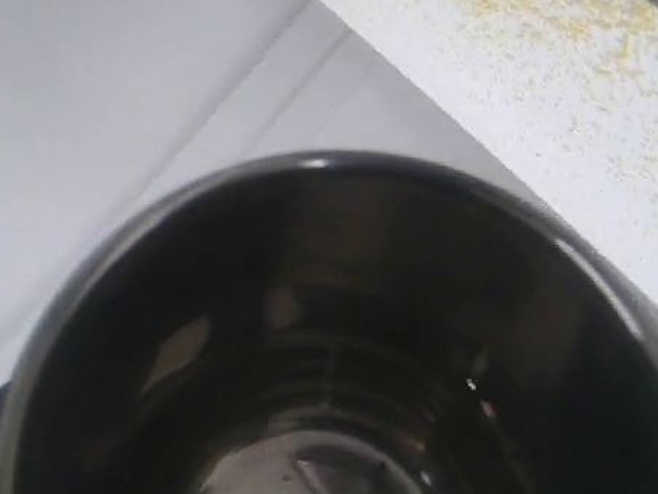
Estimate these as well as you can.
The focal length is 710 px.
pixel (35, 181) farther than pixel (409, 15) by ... 17.5 inches.
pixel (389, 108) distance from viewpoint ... 38.5 inches.
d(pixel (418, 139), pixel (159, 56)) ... 14.4 inches.
